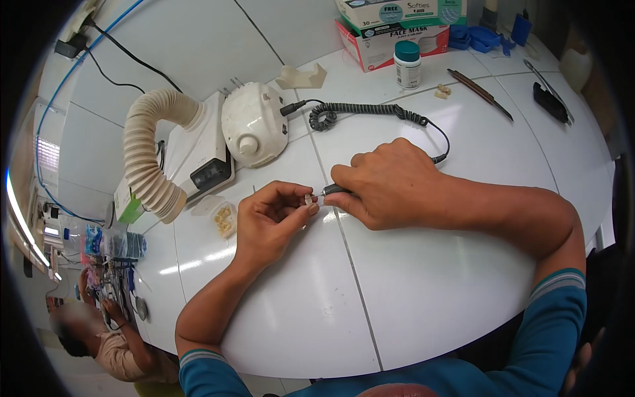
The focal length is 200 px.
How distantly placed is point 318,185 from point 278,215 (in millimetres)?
76

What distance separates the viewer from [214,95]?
1.159 ft

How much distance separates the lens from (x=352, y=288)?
0.853 ft

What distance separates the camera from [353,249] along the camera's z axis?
271mm

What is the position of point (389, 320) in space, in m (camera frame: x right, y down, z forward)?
(0.097, 0.157, 0.233)

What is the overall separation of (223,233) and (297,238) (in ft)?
0.48

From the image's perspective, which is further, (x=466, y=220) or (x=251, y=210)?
(x=251, y=210)

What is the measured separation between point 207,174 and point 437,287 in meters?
0.40

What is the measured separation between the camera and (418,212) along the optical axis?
0.627 ft

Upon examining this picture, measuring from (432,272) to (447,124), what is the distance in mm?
787

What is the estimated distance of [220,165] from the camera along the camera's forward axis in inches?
12.42

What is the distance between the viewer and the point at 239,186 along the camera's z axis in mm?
362

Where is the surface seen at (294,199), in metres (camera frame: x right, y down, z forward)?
(-0.033, -0.008, 0.284)

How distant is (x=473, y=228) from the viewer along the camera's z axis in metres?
0.17

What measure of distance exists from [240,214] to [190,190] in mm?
174

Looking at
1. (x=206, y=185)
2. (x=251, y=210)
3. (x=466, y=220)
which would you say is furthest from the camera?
(x=206, y=185)

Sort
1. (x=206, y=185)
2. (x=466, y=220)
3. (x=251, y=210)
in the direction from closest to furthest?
1. (x=466, y=220)
2. (x=251, y=210)
3. (x=206, y=185)

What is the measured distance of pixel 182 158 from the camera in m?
0.34

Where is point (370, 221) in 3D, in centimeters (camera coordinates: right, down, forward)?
(6.0, 1.9, 22.8)

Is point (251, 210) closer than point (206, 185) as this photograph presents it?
Yes

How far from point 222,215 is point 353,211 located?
0.25m

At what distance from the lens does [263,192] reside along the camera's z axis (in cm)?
24.9
